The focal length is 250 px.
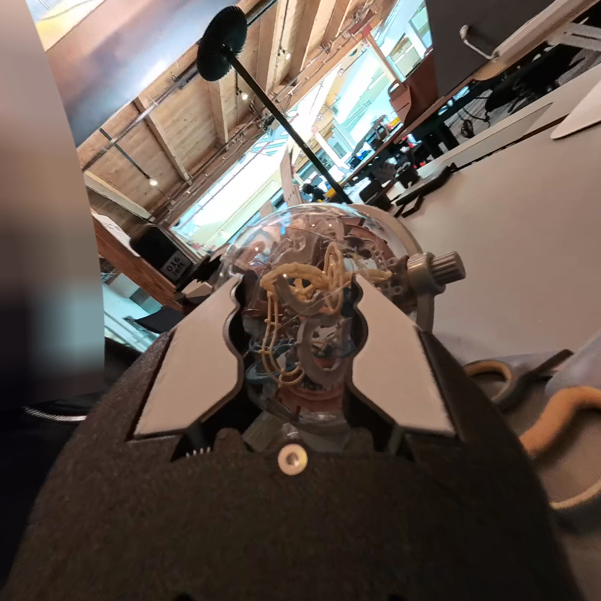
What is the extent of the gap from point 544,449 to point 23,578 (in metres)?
0.199

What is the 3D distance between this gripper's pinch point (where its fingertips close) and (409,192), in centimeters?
61.5

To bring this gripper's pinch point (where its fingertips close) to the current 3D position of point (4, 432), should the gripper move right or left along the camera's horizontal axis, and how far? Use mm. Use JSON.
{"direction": "left", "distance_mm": 265}

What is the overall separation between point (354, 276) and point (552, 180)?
0.334m

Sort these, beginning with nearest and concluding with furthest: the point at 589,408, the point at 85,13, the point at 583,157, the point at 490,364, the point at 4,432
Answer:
the point at 589,408 → the point at 490,364 → the point at 4,432 → the point at 583,157 → the point at 85,13

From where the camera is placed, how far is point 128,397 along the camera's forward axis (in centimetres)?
6.9

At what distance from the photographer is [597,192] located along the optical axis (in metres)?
0.235

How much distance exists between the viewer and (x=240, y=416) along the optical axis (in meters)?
0.073

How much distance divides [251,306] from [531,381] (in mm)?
187

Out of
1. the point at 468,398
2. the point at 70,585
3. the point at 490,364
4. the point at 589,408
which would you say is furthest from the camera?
the point at 490,364

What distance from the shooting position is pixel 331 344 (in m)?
0.158

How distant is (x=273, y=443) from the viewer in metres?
0.317

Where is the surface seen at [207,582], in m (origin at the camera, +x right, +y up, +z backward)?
(-0.014, -0.042, -0.038)

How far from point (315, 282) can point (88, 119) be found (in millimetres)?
2704

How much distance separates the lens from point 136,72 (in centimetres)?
193.6

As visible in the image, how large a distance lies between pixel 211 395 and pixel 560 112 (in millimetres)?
641

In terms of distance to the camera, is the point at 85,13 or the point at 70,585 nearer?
the point at 70,585

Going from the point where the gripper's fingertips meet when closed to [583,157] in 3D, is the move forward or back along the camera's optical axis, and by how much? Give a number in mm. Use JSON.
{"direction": "forward", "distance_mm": 133}

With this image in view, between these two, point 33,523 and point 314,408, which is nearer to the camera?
point 33,523

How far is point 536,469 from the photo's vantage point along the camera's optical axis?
13.2cm

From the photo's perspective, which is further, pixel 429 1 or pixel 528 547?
pixel 429 1

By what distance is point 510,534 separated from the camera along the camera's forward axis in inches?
1.79

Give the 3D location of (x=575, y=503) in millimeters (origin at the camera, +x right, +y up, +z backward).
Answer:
(119, -88, -109)

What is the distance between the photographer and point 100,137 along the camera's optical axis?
338.6 cm

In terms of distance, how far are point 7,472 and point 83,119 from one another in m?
2.619

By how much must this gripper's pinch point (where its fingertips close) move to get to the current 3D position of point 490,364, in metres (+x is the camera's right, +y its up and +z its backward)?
(0.136, -0.060, -0.027)

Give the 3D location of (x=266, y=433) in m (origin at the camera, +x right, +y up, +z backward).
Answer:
(-0.049, -0.192, -0.364)
